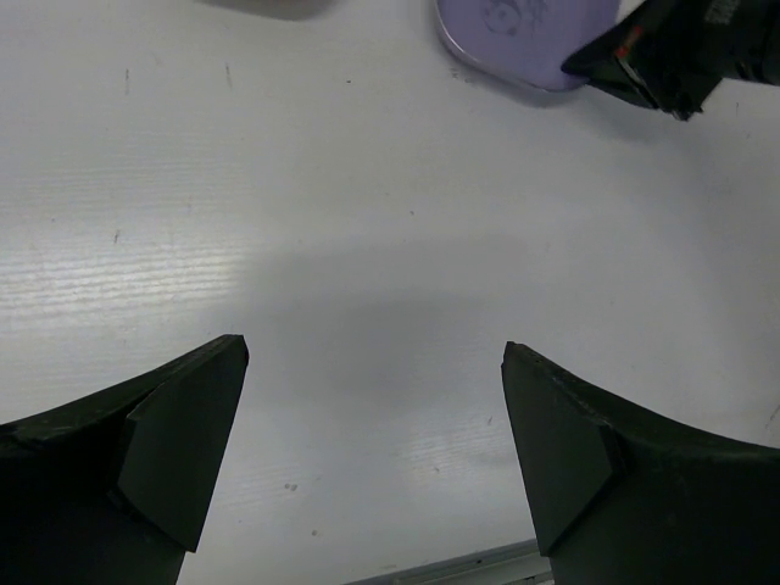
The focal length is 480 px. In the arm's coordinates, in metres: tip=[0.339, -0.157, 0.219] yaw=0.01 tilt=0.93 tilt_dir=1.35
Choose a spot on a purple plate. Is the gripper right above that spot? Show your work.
Purple plate: pixel (521, 42)
Where the gripper would land: (300, 322)
Error right in the picture ≈ 0.168 m
Error up in the picture ≈ 0.224 m
Picture right, in the arm's axes = (cos(yaw), sin(yaw)) = (cos(0.01), sin(0.01)) = (1.000, 0.010)
Picture up, in the arm's axes = (-sin(yaw), cos(yaw)) = (-0.010, 1.000)
Move = error right × picture right + error up × picture up = 0.168 × (1.000, 0.010) + 0.224 × (-0.010, 1.000) = (0.166, 0.226) m
Target = tip + move = (0.339, -0.157) + (0.166, 0.226) = (0.505, 0.069) m
Distance to move = √(0.166² + 0.226²) = 0.280 m
Lined up (within 0.02 m)? 0.280 ≥ 0.02, so no
